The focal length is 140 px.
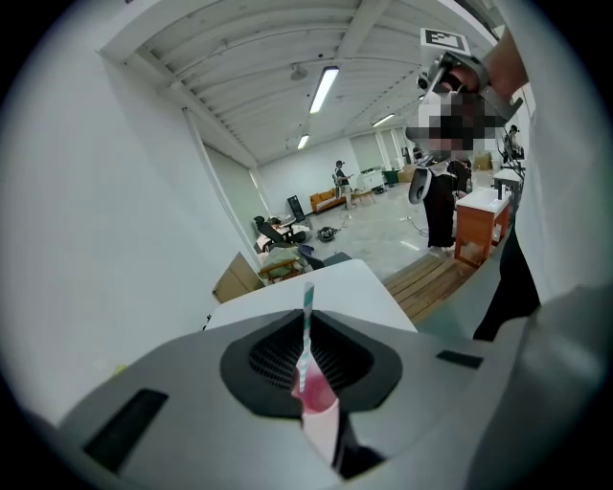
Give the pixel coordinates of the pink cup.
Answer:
(317, 407)

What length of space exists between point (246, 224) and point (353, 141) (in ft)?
17.860

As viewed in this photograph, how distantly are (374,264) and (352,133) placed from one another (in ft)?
18.220

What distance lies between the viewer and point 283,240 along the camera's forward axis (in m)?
2.794

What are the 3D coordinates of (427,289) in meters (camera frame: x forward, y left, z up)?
(1.068, -1.121, -0.442)

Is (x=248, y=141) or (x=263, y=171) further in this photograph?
(x=263, y=171)

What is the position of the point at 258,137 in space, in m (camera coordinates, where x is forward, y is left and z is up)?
(3.053, 1.211, 2.631)

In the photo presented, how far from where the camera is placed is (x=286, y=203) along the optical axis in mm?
5351

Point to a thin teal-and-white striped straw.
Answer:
[307,311]

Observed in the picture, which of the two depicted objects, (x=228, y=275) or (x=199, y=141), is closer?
(x=228, y=275)

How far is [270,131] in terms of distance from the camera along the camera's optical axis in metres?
3.019

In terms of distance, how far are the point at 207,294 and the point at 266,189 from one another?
5014mm

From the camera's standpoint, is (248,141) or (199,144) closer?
(199,144)

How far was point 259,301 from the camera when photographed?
1.563 ft

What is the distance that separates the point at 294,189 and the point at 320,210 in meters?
1.291

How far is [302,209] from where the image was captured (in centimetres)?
546.4

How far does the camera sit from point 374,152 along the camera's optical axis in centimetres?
515.3

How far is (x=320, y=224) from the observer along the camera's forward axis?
177.86 inches

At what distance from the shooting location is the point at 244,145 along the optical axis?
3.193 metres
